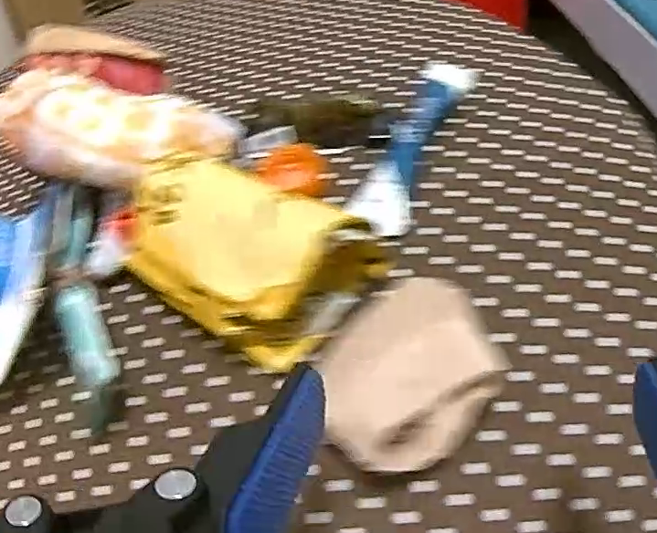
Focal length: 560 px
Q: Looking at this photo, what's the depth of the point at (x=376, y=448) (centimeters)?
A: 15.4 cm
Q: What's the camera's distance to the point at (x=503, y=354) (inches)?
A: 7.2 in
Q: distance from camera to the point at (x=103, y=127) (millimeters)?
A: 230 mm
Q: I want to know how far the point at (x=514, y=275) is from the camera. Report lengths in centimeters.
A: 20.1 cm
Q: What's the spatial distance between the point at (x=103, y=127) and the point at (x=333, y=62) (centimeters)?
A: 15.0 cm
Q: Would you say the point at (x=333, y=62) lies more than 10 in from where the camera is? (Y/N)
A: Y
